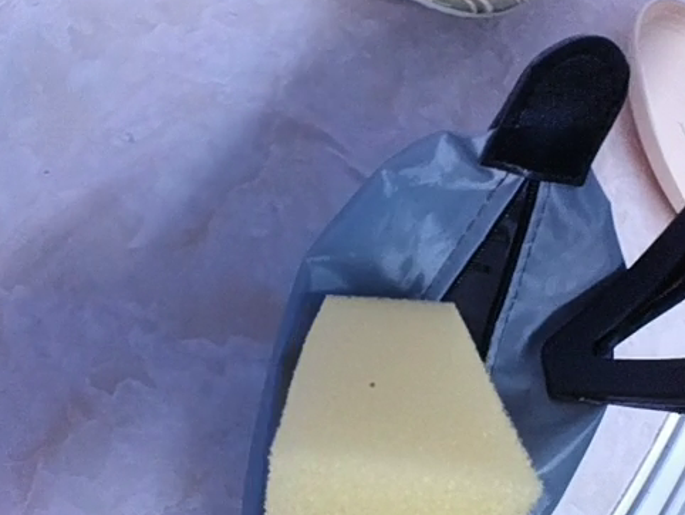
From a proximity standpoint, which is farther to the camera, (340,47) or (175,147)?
(340,47)

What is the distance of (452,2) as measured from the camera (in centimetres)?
19.8

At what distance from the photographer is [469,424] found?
2.44 inches

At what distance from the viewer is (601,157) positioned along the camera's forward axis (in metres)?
0.256

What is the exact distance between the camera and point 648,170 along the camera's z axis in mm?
268

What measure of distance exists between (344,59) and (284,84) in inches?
1.26

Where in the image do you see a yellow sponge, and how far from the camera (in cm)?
[392, 464], 5.3 cm

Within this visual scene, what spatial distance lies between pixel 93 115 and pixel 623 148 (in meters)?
0.281

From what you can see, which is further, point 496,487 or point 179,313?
point 179,313

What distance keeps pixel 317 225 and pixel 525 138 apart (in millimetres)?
98

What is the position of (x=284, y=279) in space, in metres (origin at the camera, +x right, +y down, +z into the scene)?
(-0.022, 0.009, 0.195)

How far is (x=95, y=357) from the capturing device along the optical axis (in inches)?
6.66

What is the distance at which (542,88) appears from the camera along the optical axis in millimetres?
118

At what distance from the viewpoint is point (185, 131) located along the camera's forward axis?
7.56 inches

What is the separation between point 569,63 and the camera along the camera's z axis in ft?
0.378

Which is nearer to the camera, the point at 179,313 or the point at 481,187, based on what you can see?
the point at 481,187

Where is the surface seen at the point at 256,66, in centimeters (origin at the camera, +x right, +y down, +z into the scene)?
(-3.8, -8.3, 20.5)

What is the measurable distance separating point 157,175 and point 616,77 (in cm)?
16.3
